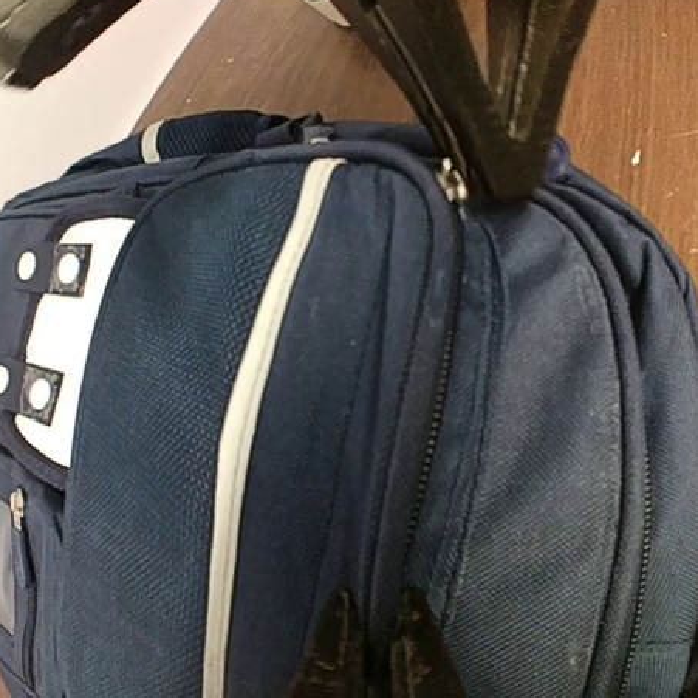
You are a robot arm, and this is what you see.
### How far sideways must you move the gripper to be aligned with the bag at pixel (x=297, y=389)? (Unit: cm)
1.9 cm left or so.

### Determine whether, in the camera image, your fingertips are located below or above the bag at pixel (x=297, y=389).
In the camera image, the fingertips are below the bag at pixel (x=297, y=389).

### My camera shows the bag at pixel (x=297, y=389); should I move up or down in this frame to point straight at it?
Camera frame says up.

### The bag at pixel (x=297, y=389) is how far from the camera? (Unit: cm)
I'd estimate 12.3 cm.

